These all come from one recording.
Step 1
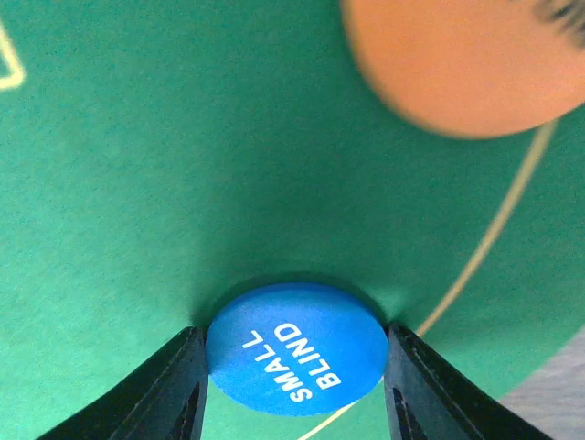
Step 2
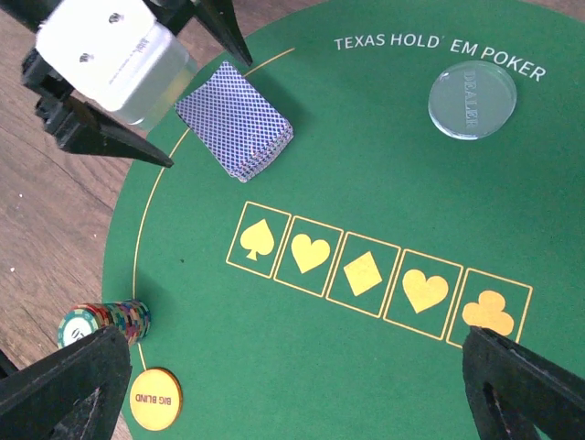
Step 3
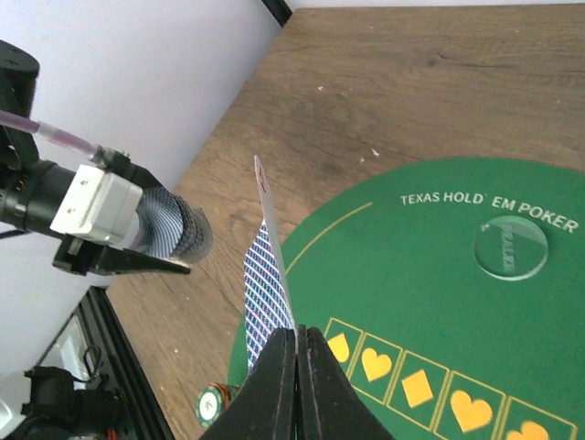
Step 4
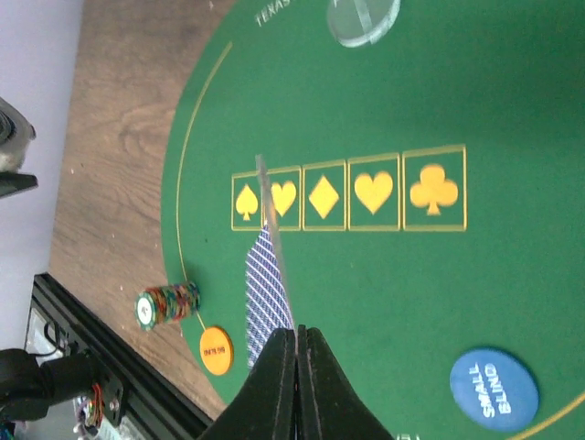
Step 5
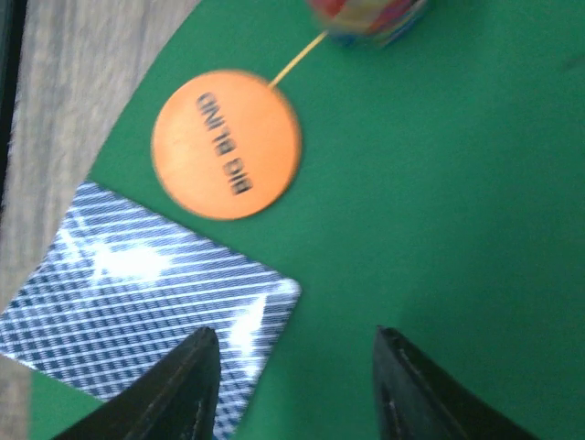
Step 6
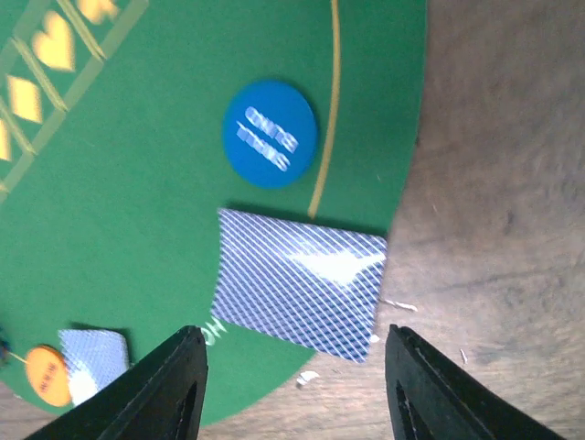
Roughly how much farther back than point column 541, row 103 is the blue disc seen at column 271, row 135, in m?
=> 0.037
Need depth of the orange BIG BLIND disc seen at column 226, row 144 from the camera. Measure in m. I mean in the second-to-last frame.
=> 0.118
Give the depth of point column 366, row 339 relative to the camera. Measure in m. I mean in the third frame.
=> 0.374
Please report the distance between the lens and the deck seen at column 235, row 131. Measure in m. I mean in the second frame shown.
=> 0.290
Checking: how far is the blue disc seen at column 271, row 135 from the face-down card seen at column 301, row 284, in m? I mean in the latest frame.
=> 0.073
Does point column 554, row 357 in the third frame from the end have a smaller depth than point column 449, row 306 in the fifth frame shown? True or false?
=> False
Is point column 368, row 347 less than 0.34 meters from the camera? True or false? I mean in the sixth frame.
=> True
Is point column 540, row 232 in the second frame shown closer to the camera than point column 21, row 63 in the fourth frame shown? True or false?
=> True
